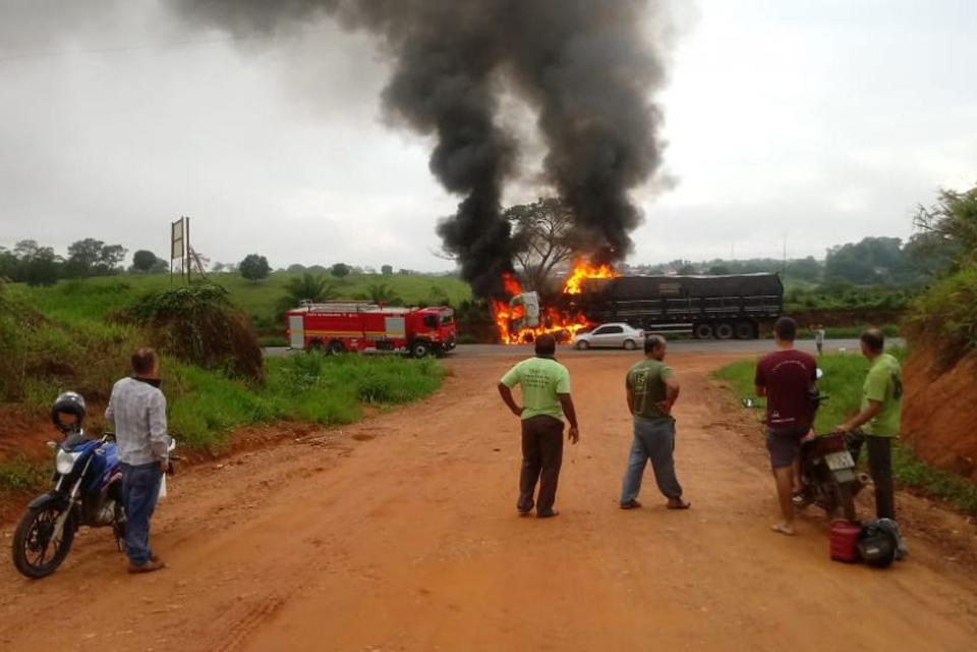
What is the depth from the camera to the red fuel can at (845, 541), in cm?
544.9
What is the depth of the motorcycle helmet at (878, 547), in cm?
534.4
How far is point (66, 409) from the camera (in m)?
5.961
